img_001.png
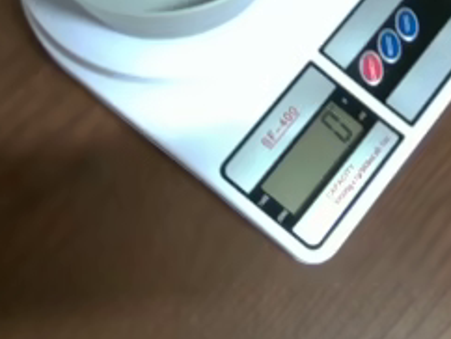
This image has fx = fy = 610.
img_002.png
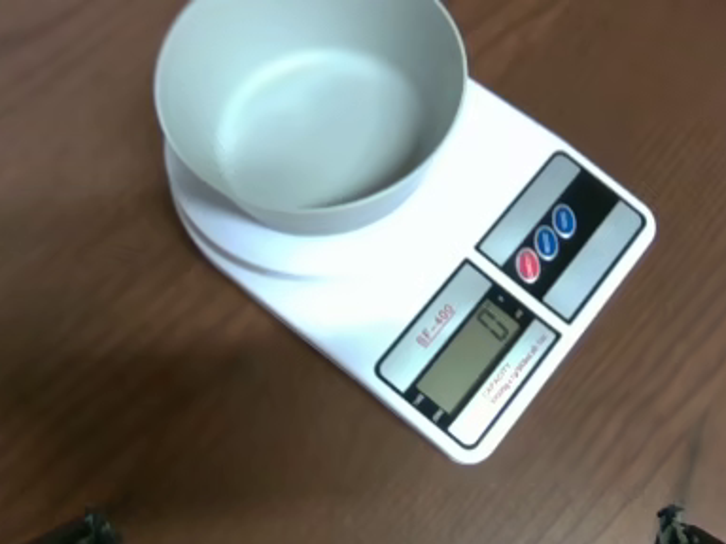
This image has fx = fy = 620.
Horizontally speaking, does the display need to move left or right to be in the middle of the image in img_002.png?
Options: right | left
left

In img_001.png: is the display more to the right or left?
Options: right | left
right

